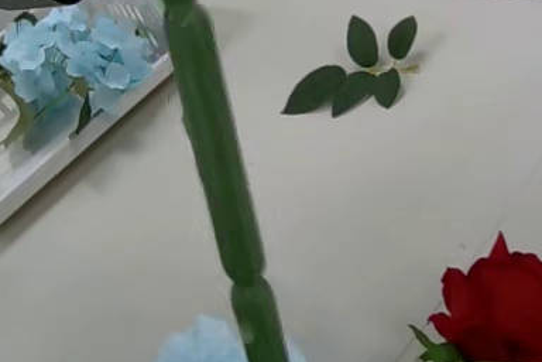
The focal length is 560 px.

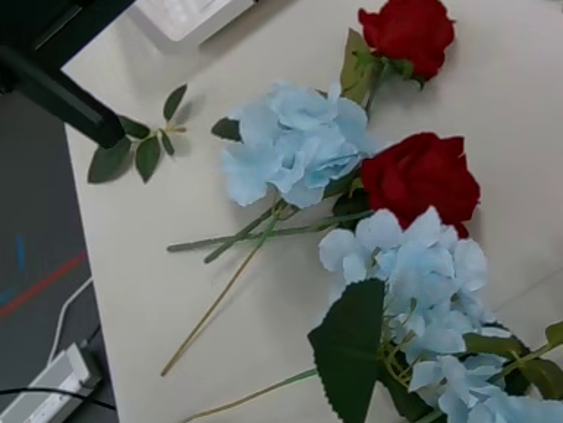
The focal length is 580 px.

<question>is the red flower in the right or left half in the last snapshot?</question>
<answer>Right</answer>
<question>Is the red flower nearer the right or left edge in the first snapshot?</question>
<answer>Right</answer>
